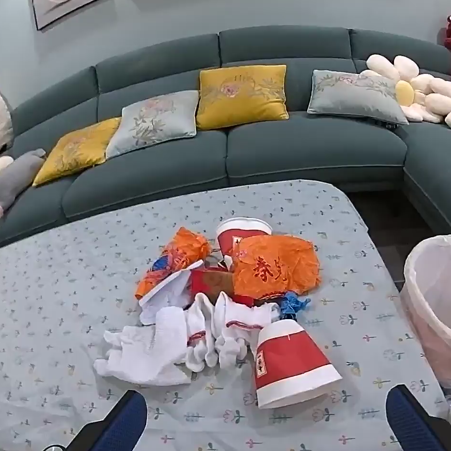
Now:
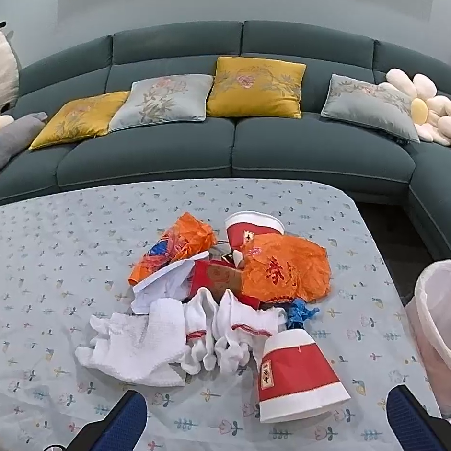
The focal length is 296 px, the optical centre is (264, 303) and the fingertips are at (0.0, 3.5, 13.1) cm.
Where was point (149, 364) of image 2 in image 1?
[157, 367]
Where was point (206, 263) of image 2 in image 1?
[201, 271]
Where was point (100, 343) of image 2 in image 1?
[113, 354]
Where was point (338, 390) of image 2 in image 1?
[329, 372]
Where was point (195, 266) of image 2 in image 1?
[192, 274]
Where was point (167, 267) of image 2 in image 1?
[167, 279]
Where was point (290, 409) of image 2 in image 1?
[284, 392]
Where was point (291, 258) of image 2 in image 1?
[278, 256]
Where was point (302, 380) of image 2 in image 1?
[294, 366]
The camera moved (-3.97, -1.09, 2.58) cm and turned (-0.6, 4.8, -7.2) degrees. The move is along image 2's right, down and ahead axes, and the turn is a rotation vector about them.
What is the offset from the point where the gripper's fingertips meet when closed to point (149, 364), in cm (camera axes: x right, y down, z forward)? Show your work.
Match in image 1: (157, 367)
Lens distortion: noticeable, but triangulation still works here
With the camera's turn undone = (157, 367) rotated by (0.6, -4.8, 7.2) degrees = (121, 350)
Shift in x = 121 - 149 = -28 px
Pixels from centre = 121 - 264 = -143 px
Depth = (focal length * move right - pixels from centre * move ahead) / shift = (296 * (-3.97) - (-143) * 2.58) / (-28) = (-1175.12 - (-368.94)) / (-28) = -806.18 / (-28) = 28.8 cm
Right of the camera: about -11.9 cm
Down from the camera: about 6.4 cm
Offset = (right, down, depth) - fingertips = (-11.9, 6.4, 28.8) - (0.0, 3.5, 13.1) = (-11.9, 2.9, 15.7) cm
Is that point where the fingertips would close? no
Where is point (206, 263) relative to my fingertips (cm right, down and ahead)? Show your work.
Match in image 1: (201, 271)
Lens distortion: small
With the camera's turn undone = (201, 271) rotated by (0.6, -4.8, 7.2) degrees = (179, 258)
Shift in x = 179 - 206 = -27 px
Pixels from centre = 179 - 264 = -85 px
Depth = (focal length * move right - pixels from centre * move ahead) / shift = (296 * (-3.97) - (-85) * 2.58) / (-27) = (-1175.12 - (-219.3)) / (-27) = -955.82 / (-27) = 35.4 cm
Right of the camera = (x - centre x) * depth / focal length = (206 - 264) * 35.4 / 296 = -6.9 cm
Down from the camera = (y - centre y) * depth / focal length = (263 - 303) * 35.4 / 296 = -4.8 cm
Offset = (right, down, depth) - fingertips = (-6.9, -4.8, 35.4) - (0.0, 3.5, 13.1) = (-6.9, -8.3, 22.3) cm
Is that point where the fingertips would close? no
